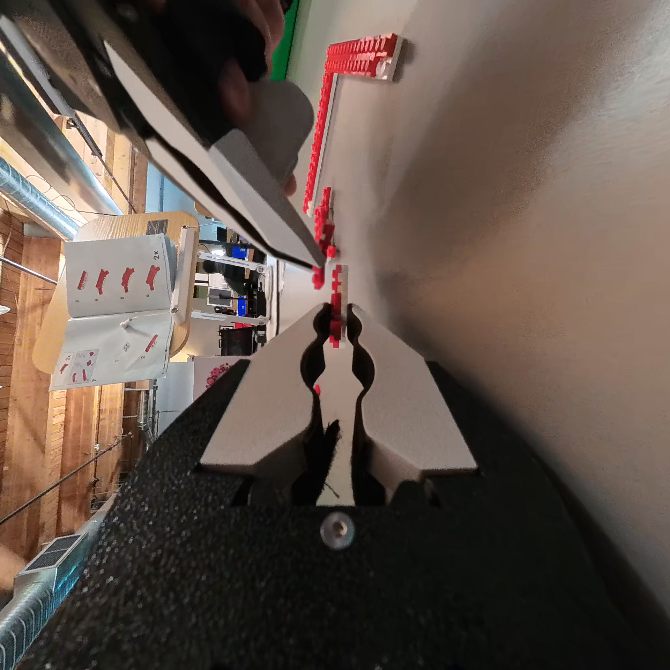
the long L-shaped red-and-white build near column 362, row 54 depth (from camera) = 16.3 centimeters
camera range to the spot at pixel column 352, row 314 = 12.2 centimeters
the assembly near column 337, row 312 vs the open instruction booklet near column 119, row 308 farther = the open instruction booklet
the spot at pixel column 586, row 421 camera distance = 6.3 centimeters
